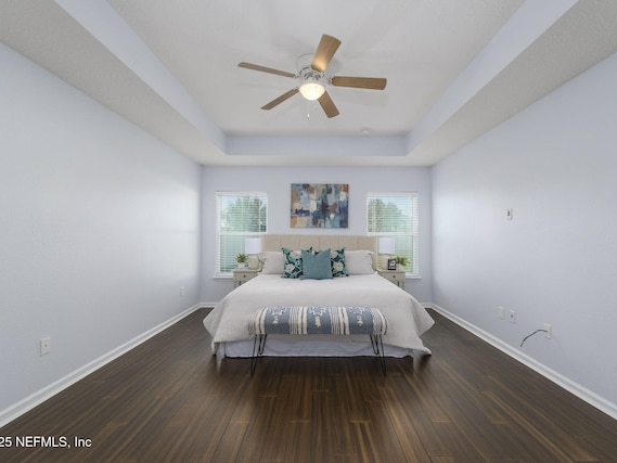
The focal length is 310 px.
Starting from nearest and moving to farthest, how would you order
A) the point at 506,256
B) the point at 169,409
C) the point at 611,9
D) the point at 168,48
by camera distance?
1. the point at 611,9
2. the point at 169,409
3. the point at 168,48
4. the point at 506,256

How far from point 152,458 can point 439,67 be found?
11.5 ft

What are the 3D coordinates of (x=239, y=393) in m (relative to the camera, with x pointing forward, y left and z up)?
(2.35, 0.52, -1.22)

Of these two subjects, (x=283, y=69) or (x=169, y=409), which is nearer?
(x=169, y=409)

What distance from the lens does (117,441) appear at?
1805 millimetres

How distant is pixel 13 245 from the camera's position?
213 centimetres

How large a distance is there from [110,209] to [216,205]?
7.69ft

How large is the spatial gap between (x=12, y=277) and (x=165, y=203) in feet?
6.93

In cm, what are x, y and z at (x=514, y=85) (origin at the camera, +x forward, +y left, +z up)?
(243, -167, 118)

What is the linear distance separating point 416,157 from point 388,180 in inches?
27.9

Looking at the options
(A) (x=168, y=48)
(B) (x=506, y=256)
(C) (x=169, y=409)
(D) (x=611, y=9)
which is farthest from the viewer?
(B) (x=506, y=256)

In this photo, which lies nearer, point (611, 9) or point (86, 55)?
point (611, 9)

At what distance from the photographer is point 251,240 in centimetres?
487

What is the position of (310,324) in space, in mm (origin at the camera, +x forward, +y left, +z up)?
(2628, -23, -794)

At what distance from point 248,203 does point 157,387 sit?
11.2ft

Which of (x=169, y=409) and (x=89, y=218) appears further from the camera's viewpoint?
(x=89, y=218)

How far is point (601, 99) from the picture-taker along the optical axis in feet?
6.93

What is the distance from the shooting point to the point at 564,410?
2.03m

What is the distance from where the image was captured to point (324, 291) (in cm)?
314

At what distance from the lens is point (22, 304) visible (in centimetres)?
218

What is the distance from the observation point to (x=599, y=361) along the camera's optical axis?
2104mm

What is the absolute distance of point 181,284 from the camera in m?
4.59

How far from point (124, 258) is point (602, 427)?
13.4 feet
